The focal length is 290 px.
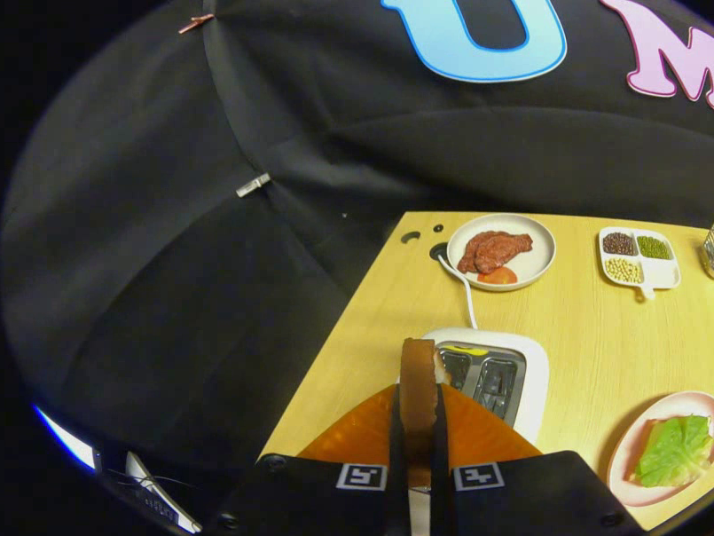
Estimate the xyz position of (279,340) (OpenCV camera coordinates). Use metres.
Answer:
(-0.241, 0.243, 0.836)

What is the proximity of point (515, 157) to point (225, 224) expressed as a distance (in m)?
0.706

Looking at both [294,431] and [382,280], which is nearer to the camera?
[294,431]

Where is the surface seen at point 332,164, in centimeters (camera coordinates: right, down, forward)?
(-7.6, -30.6, 71.8)

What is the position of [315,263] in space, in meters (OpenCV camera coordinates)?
(-0.136, -0.018, 0.937)

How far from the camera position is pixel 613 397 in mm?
225

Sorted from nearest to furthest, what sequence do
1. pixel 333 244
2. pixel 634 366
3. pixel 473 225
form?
pixel 634 366 < pixel 473 225 < pixel 333 244

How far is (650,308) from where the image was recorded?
0.891 ft

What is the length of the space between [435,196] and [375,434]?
2.184 ft

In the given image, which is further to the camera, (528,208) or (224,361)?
(224,361)

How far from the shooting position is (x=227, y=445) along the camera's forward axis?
2.130 feet

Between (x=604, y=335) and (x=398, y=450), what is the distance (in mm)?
399

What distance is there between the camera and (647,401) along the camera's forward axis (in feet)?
0.612

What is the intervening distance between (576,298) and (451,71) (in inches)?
20.55

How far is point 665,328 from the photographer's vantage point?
23.4 cm

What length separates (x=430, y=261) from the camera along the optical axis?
0.564 m

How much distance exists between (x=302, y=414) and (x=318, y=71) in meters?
0.781

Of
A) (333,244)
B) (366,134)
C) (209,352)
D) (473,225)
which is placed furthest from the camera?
(333,244)

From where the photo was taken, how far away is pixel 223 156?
0.662 meters

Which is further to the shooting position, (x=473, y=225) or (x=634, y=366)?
(x=473, y=225)

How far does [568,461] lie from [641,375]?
0.366 m

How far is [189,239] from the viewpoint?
62.9 cm

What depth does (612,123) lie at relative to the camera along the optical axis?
314mm
